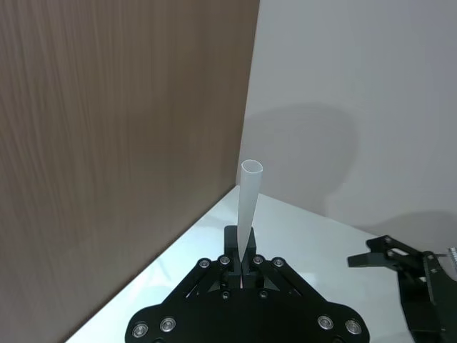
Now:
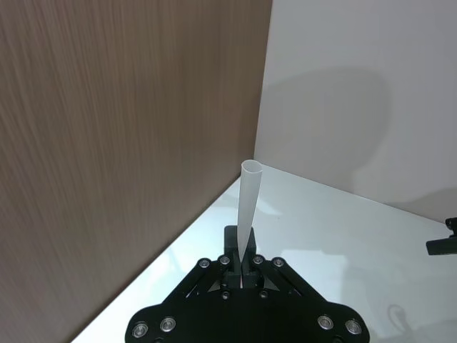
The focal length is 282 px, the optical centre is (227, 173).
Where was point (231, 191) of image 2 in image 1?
[213, 212]
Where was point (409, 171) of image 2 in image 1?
[374, 198]
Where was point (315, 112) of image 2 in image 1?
[291, 142]
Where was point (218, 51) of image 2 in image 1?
[204, 88]
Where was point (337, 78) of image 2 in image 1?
[310, 113]
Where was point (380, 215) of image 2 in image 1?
[348, 237]
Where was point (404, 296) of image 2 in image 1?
[364, 311]
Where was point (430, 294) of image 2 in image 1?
[388, 309]
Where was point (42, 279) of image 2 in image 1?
[38, 286]
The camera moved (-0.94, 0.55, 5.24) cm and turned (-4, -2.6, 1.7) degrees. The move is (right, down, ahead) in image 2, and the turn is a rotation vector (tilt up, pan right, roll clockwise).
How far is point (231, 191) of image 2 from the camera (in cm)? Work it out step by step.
In image 1: (213, 212)
Lens distortion: small
With the camera's turn undone = (213, 212) rotated by (4, 2.6, -1.7) degrees = (227, 192)
Shift in x = 227 − 231 = -4 px, too small to triangulate
Depth by eye ≈ 62.6 cm
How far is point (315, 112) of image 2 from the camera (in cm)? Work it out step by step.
In image 1: (291, 142)
Lens distortion: small
With the camera's turn undone = (291, 142) rotated by (4, 2.6, -1.7) degrees = (304, 119)
Shift in x = 304 − 315 = -11 px
Pixels from centre = 304 − 227 = 77 px
Depth = (focal length × move right − pixels from centre × move ahead) ÷ shift = (282 × (-0.94) − 77 × 5.24) ÷ (-11) = (-265.08 − 403.48) ÷ (-11) = -668.56 ÷ (-11) = 60.8 cm
